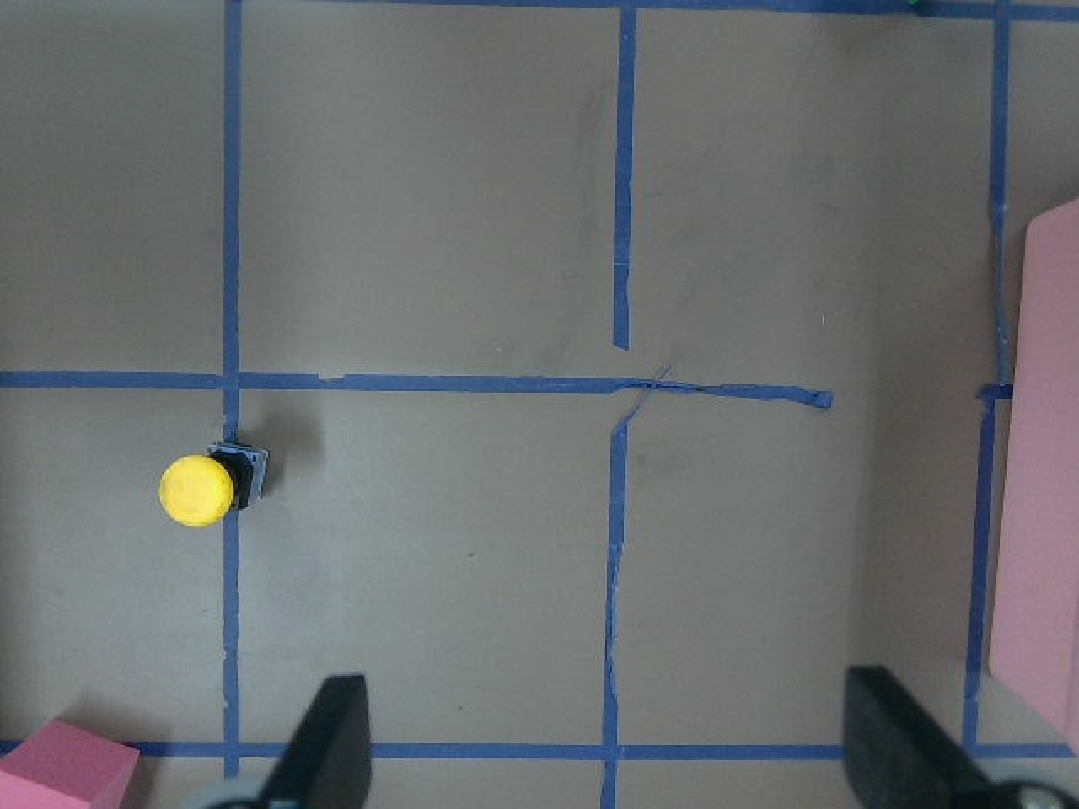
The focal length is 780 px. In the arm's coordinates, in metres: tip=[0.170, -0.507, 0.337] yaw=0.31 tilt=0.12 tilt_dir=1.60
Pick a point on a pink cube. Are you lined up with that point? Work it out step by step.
Pink cube: pixel (64, 767)
Where the gripper would land: (551, 503)
Gap right in the image ≈ -0.290 m
Gap up in the image ≈ -0.145 m
Image right, in the arm's axes = (cos(yaw), sin(yaw)) = (cos(0.31), sin(0.31)) = (0.952, 0.305)
Image up, in the arm's axes = (-sin(yaw), cos(yaw)) = (-0.305, 0.952)
Move = gap right × image right + gap up × image up = -0.290 × (0.952, 0.305) + (-0.145) × (-0.305, 0.952) = (-0.232, -0.226) m
Goal = tip + move = (0.170, -0.507) + (-0.232, -0.226) = (-0.062, -0.733) m
Distance to move = √((-0.232)² + (-0.226)²) = 0.324 m
Lined up (within 0.02 m)? 0.324 ≥ 0.02, so no
